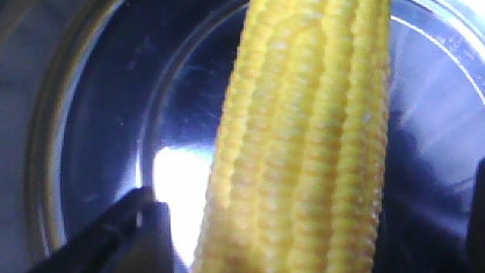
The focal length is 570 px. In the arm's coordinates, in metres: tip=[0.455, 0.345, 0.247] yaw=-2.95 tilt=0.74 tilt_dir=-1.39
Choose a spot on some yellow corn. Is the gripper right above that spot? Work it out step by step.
Yellow corn: at (310, 117)
Where the gripper would land: (320, 227)
Gap right in the picture ≈ -0.002 m
Gap up in the picture ≈ 0.024 m
Picture right, in the arm's axes = (cos(yaw), sin(yaw)) = (cos(-2.95), sin(-2.95)) = (-0.982, -0.190)
Picture up, in the arm's axes = (-sin(yaw), cos(yaw)) = (0.190, -0.982)
Move = gap right · picture right + gap up · picture up = -0.002 · (-0.982, -0.190) + 0.024 · (0.190, -0.982) = (0.007, -0.023) m
Goal = tip + move = (0.455, 0.345) + (0.007, -0.023) = (0.462, 0.322) m
Distance to move = √(0.007² + (-0.023)²) = 0.024 m
Lined up (within 0.02 m)? 0.024 ≥ 0.02, so no
